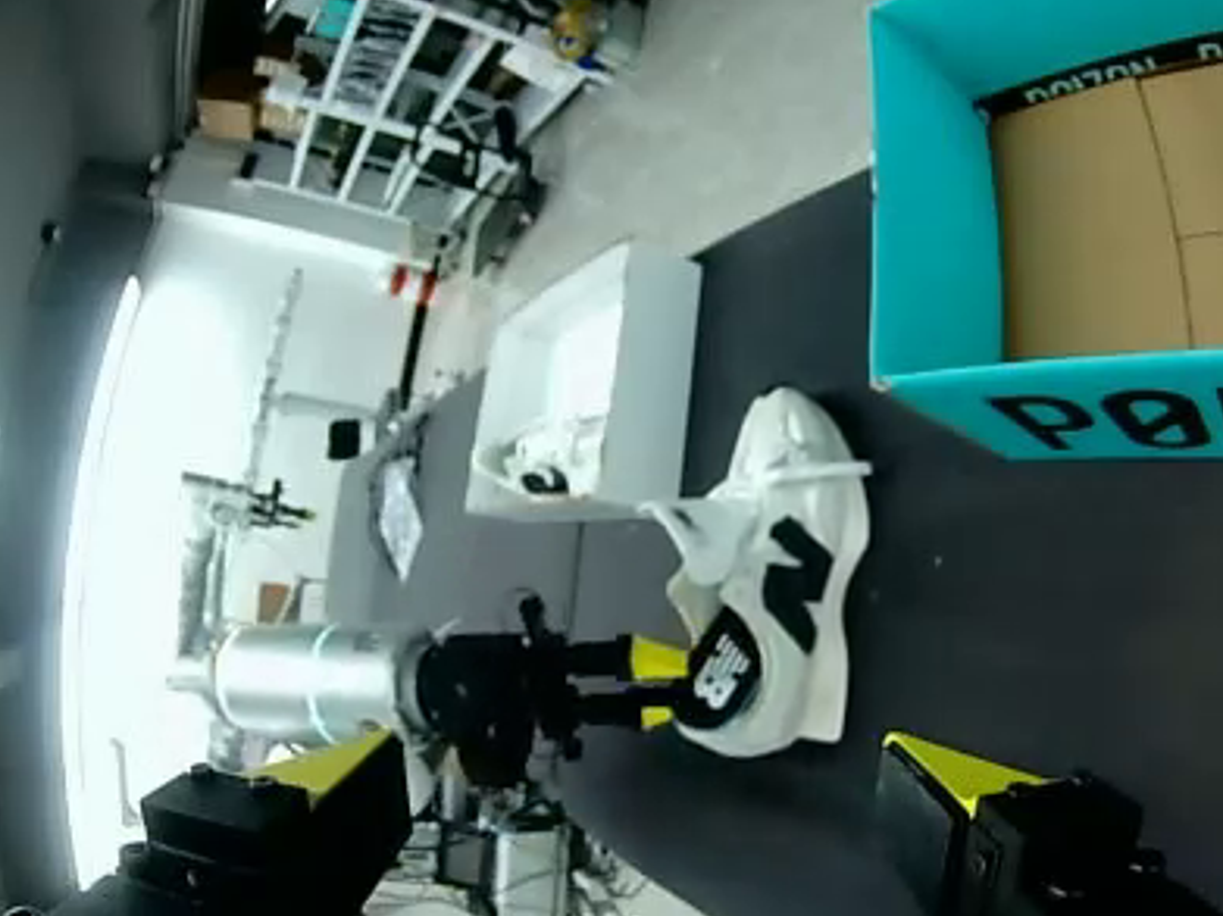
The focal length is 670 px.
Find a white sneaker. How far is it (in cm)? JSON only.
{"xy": [777, 539], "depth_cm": 46.5}
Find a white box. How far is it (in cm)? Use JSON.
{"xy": [561, 339], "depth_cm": 98.3}
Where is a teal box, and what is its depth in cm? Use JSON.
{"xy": [1040, 17], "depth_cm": 28.5}
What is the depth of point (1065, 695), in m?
0.336
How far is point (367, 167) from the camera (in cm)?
455.9
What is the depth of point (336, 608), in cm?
247.1
